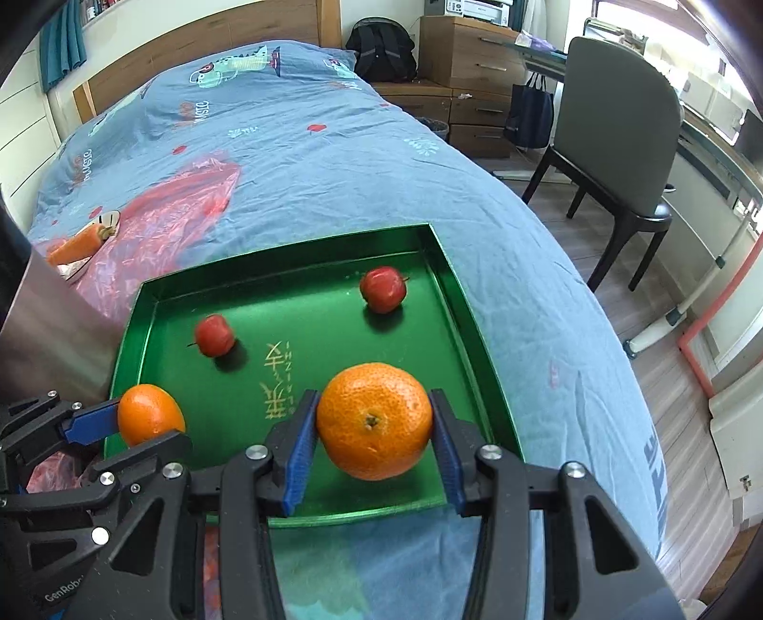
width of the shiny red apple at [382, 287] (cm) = 3.3
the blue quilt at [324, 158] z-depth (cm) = 40.1
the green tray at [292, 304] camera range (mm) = 244
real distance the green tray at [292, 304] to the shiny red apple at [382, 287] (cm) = 8.2
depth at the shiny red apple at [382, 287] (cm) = 21.6
